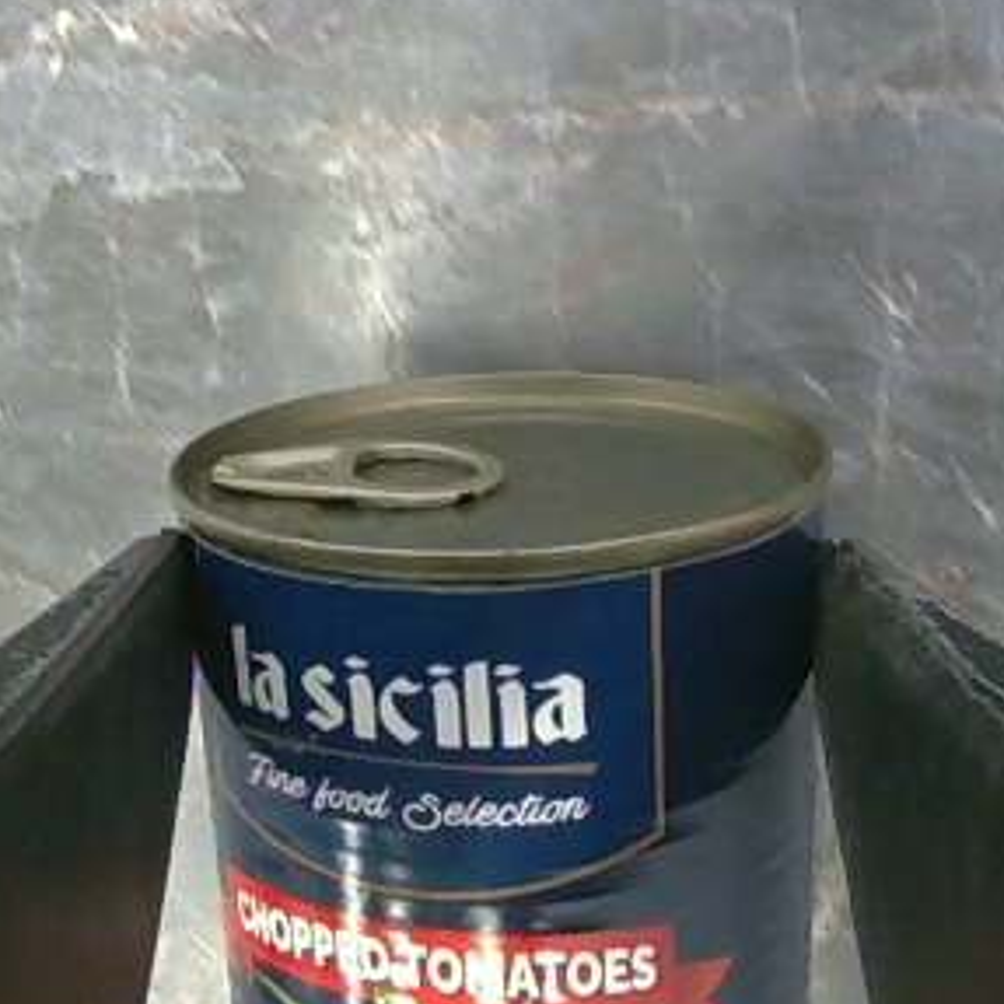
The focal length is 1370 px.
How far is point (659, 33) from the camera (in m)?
0.178
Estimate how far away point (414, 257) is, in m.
0.193
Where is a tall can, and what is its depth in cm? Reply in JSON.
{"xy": [505, 617], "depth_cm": 11.5}
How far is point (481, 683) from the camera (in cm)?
11.7
